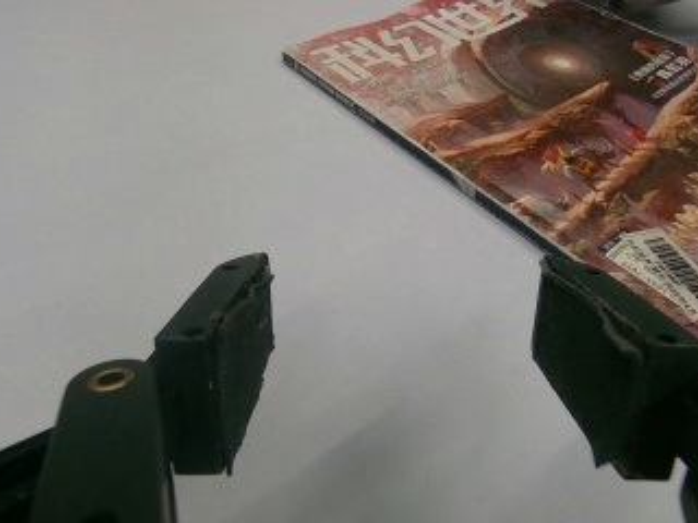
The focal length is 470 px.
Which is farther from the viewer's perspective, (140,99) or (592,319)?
(140,99)

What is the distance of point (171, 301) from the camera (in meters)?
0.15

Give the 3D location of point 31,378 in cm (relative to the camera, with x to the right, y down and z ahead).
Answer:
(-9.1, 3.3, 13.6)

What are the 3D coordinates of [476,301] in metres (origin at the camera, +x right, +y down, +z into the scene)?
(0.043, 0.014, 0.158)

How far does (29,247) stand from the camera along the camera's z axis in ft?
0.55

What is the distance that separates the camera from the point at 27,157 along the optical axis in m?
0.20

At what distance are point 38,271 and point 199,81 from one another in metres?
0.13

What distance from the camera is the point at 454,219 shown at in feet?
0.60

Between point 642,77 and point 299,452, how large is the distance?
0.842 ft

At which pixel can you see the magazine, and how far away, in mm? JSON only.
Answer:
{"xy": [596, 142], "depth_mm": 210}

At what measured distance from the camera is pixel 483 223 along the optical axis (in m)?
0.18

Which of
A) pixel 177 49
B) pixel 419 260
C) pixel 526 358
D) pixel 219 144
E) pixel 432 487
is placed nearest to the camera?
pixel 432 487

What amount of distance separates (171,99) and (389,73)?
11.1cm

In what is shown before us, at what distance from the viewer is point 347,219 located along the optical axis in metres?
0.18

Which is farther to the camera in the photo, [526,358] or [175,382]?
[526,358]

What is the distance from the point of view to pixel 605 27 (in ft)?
0.92

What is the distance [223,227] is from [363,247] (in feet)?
0.17

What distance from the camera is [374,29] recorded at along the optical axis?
0.28 m
